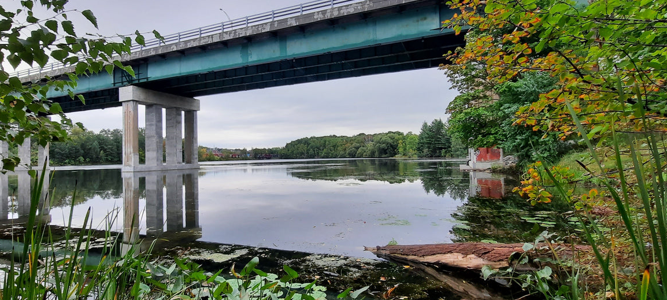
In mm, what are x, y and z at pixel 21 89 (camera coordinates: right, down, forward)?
(-1606, -311, 1648)

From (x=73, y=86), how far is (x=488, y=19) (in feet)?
9.96

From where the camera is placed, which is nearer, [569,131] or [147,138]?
[569,131]

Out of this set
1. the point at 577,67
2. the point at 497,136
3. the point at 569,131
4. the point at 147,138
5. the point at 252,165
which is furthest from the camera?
the point at 252,165

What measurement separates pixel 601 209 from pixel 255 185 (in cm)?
1341

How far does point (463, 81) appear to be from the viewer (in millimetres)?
16864

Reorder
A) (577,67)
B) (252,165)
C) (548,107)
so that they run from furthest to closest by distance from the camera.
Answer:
(252,165) > (548,107) > (577,67)

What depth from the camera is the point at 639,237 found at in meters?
0.91

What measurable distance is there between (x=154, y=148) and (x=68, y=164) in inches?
1685

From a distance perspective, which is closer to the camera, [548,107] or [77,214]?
[548,107]

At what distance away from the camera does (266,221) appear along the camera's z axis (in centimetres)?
694

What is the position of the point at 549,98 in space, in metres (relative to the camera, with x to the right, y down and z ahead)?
(1.61, -0.39, 2.80)

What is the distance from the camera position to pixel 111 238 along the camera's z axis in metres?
4.91

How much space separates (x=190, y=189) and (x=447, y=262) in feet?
37.8

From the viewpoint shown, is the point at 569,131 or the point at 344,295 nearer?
the point at 344,295

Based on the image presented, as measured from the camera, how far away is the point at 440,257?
4052 mm

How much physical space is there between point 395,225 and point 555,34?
4662 mm

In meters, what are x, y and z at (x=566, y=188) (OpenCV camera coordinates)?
(2.16, 0.36, 3.52)

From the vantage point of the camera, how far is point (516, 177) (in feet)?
53.6

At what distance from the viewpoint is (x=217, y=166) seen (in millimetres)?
43788

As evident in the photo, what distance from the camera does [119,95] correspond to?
24319 mm

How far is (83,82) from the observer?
23090 millimetres

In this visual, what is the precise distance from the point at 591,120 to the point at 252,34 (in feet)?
59.2
